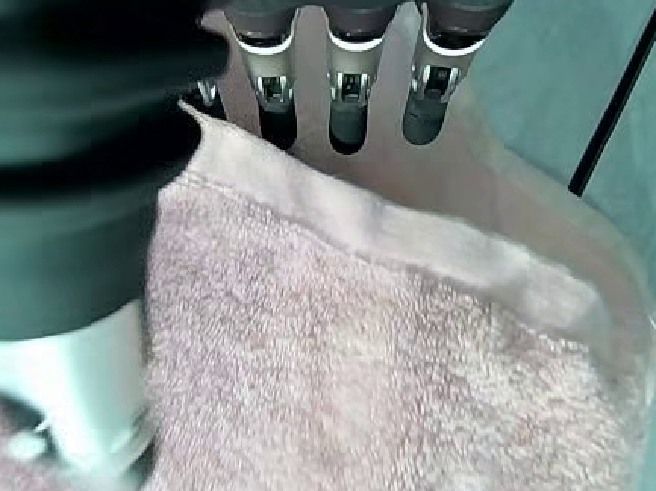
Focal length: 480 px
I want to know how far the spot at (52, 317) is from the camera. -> 6.0cm
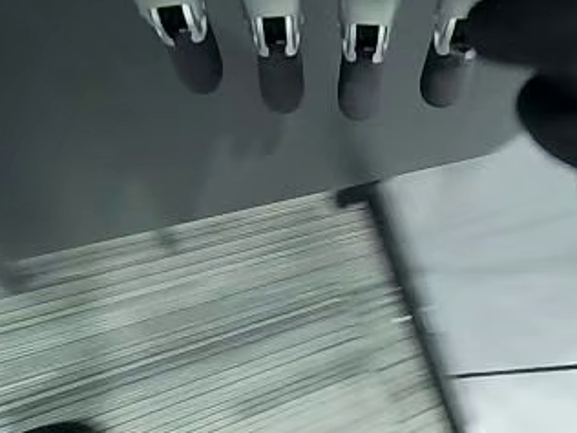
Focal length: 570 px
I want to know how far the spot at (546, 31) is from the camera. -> 5.9cm
